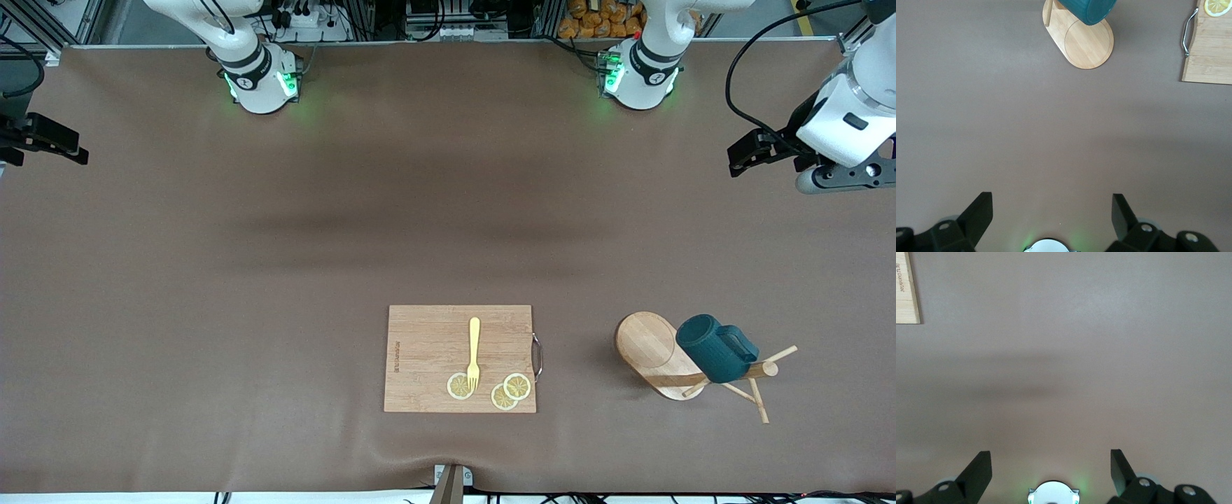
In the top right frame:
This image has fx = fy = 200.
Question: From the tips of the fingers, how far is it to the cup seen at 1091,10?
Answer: 0.265 m

